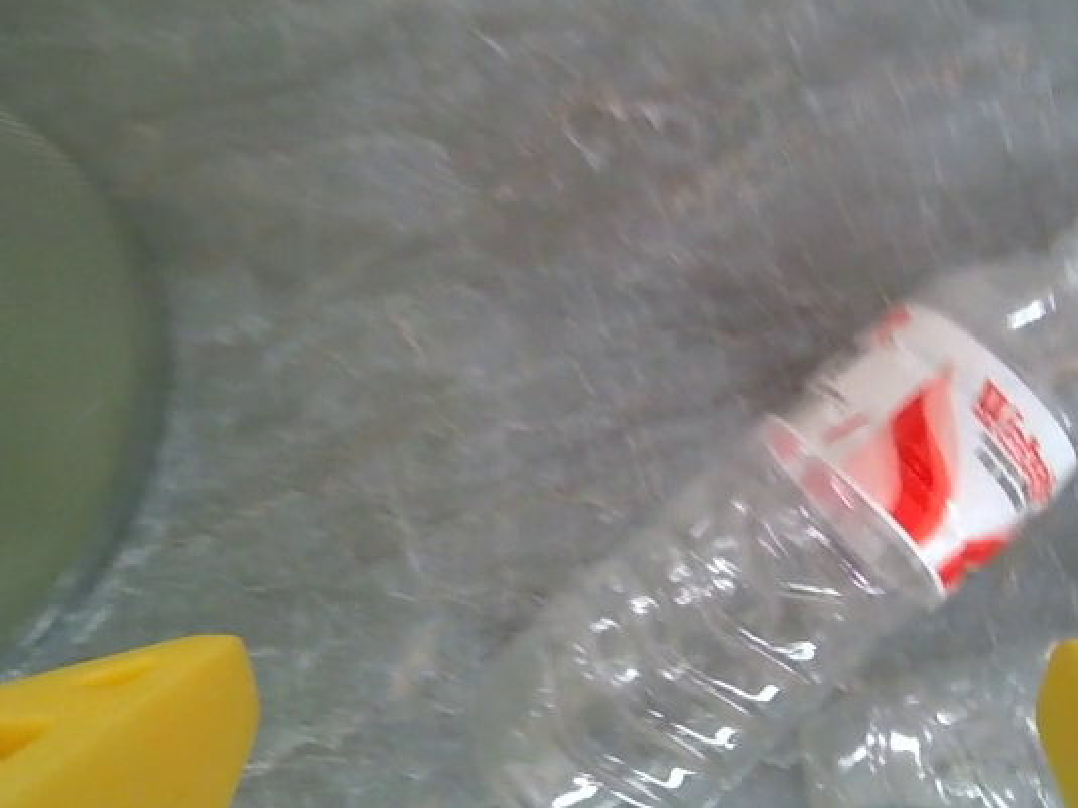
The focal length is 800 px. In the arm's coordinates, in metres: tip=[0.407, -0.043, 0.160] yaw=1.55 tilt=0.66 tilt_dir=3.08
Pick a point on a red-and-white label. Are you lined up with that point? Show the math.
Red-and-white label: pixel (917, 460)
Spot straight below the gripper: (638, 600)
Error right in the picture ≈ 0.064 m
Error up in the picture ≈ 0.034 m
Picture right, in the arm's axes = (cos(yaw), sin(yaw)) = (cos(1.55), sin(1.55)) = (0.021, 1.000)
Picture up, in the arm's axes = (-sin(yaw), cos(yaw)) = (-1.000, 0.021)
Move = error right × picture right + error up × picture up = 0.064 × (0.021, 1.000) + 0.034 × (-1.000, 0.021) = (-0.033, 0.065) m
Goal = tip + move = (0.407, -0.043) + (-0.033, 0.065) = (0.374, 0.022) m
Length of the move = √((-0.033)² + 0.065²) = 0.073 m
Lined up (within 0.02 m)? 0.073 ≥ 0.02, so no
